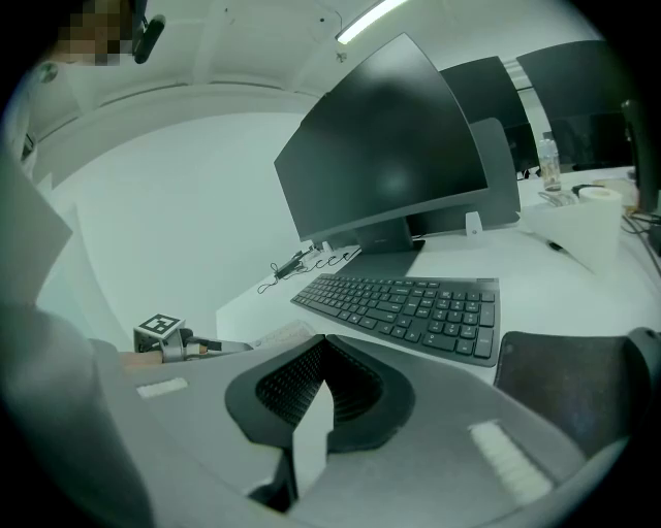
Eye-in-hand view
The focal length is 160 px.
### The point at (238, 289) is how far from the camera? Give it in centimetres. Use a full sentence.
The camera sees the point at (238, 289) at a depth of 102.9 cm.

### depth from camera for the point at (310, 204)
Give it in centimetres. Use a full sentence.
From the viewpoint of this photo, the point at (310, 204) is 42.4 cm away.

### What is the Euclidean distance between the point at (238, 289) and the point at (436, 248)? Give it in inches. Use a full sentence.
Measured in 3D, the distance from the point at (238, 289) to the point at (436, 248) is 46.4 in.

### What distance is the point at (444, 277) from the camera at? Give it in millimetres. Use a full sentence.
The estimated depth of the point at (444, 277) from the camera is 209 mm.

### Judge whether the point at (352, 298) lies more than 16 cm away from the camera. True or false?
true

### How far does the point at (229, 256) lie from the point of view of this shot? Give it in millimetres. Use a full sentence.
From the viewpoint of this photo, the point at (229, 256) is 980 mm away.

